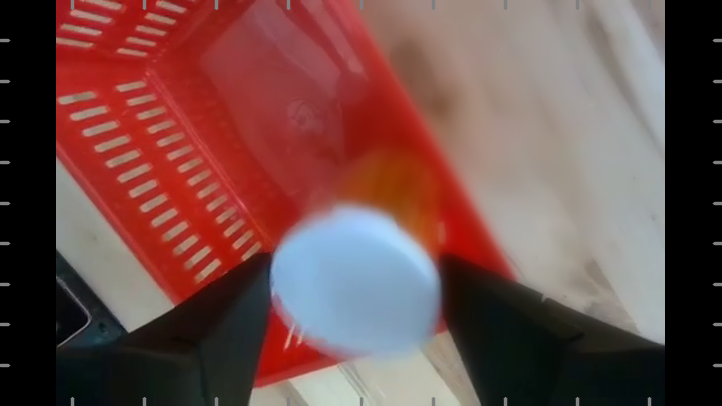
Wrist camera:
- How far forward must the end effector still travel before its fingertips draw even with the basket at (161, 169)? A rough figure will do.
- 5 cm
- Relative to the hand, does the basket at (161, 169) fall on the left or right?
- left
